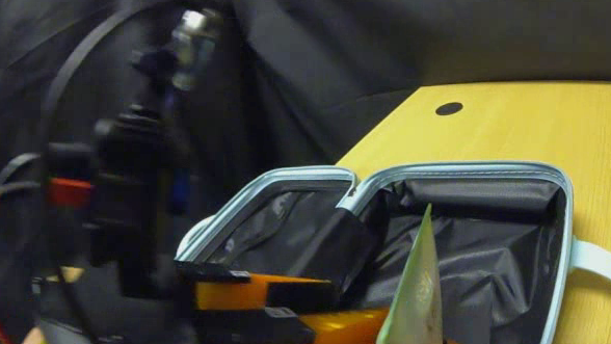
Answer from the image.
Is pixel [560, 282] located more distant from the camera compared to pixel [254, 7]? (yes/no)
No
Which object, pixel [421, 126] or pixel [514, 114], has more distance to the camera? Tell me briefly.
Pixel [421, 126] is the farther one.
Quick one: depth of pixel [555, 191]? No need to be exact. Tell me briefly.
Pixel [555, 191] sits about 26 cm away.
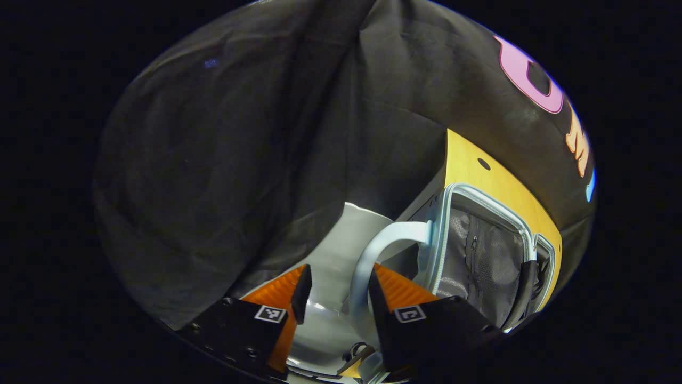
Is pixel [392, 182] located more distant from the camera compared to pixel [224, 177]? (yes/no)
Yes
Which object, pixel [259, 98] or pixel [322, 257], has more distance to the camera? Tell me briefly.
Pixel [322, 257] is the farther one.
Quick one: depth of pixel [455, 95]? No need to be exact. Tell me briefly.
Pixel [455, 95] sits about 35 cm away.
